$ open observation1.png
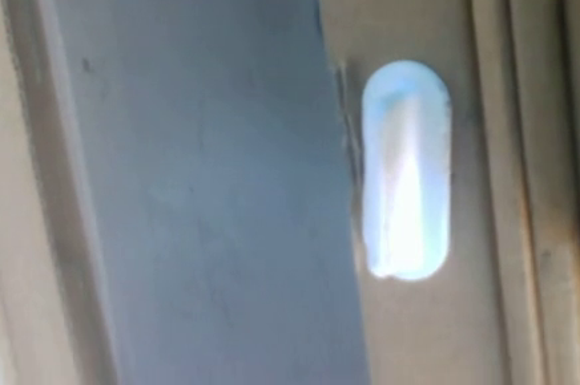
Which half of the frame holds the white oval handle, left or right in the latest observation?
right

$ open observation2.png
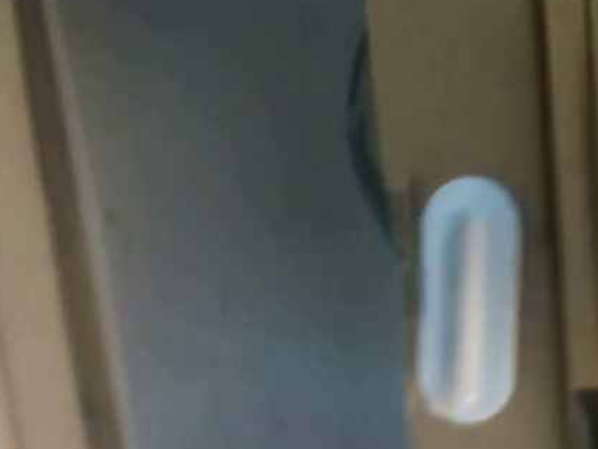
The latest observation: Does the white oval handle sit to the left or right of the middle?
right

